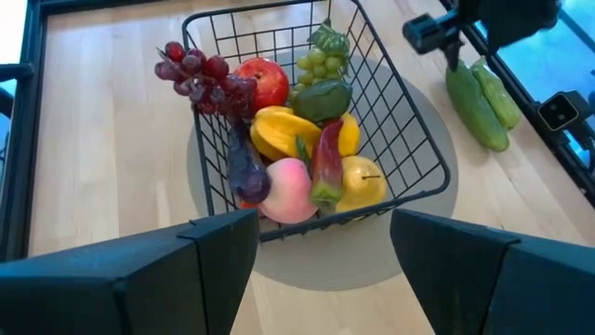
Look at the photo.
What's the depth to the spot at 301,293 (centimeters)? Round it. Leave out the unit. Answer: 34
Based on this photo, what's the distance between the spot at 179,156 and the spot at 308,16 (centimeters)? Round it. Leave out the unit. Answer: 35
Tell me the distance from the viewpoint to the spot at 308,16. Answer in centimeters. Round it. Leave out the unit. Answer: 56
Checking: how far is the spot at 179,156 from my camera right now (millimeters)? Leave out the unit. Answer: 414
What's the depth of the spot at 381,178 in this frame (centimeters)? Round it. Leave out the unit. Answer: 35
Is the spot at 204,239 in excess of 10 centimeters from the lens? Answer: No
